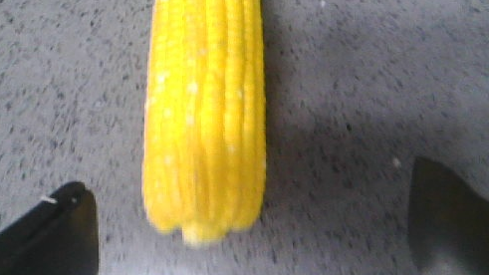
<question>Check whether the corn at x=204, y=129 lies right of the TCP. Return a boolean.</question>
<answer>False</answer>
